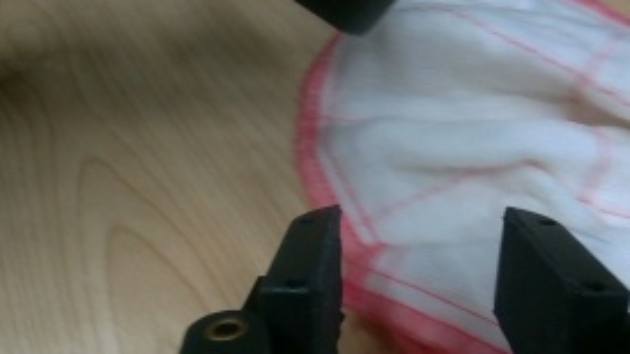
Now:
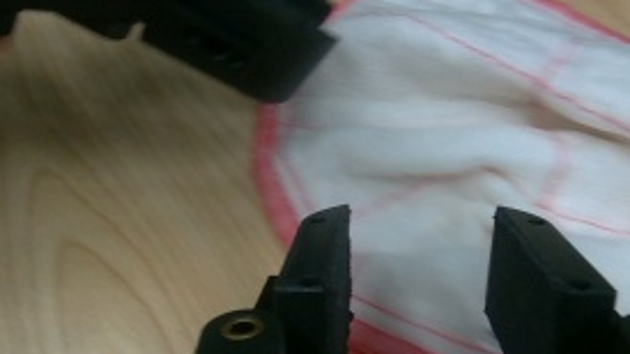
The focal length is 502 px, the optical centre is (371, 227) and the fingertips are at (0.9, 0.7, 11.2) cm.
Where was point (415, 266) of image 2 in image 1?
[457, 256]
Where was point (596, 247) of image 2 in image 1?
out of view
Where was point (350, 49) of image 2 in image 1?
[394, 44]
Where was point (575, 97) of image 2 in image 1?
[620, 92]
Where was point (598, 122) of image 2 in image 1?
out of view
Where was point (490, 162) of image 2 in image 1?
[532, 155]
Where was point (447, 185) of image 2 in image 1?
[488, 177]
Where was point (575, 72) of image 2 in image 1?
[619, 67]
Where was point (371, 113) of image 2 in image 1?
[413, 107]
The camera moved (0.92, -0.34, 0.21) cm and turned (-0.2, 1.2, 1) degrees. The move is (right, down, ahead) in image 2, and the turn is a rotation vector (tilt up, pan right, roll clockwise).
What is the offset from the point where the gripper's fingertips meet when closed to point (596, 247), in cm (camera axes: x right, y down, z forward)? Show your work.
Match in image 1: out of view, so can't triangulate
Depth ≈ 10.9 cm
Right of the camera = (x - centre x) * depth / focal length = (596 - 371) * 10.9 / 502 = 4.9 cm
Down from the camera = (y - centre y) * depth / focal length = (247 - 227) * 10.9 / 502 = 0.4 cm
Offset = (right, down, depth) - fingertips = (4.9, 0.4, 10.9) - (0.9, 0.7, 11.2) = (4.0, -0.3, -0.3) cm
If I closed now, would that point be between the fingertips? maybe
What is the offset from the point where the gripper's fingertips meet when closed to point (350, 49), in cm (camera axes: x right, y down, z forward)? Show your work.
Match in image 1: (394, 44)
Lens distortion: small
With the camera's turn undone = (394, 44) rotated by (0.2, -1.2, -1) degrees = (380, 42)
Parallax in x = 380 - 350 = 30 px
Pixels from centre = 380 - 371 = 9 px
Depth = (focal length * move right - pixels from centre * move ahead) / parallax = (502 * 0.92 - 9 * 0.21) / 30 = (461.84 - 1.89) / 30 = 459.95 / 30 = 15.3 cm
Right of the camera = (x - centre x) * depth / focal length = (350 - 371) * 15.3 / 502 = -0.6 cm
Down from the camera = (y - centre y) * depth / focal length = (49 - 227) * 15.3 / 502 = -5.4 cm
Offset = (right, down, depth) - fingertips = (-0.6, -5.4, 15.3) - (0.9, 0.7, 11.2) = (-1.5, -6.1, 4.1) cm
If I closed now, would that point be between the fingertips? no
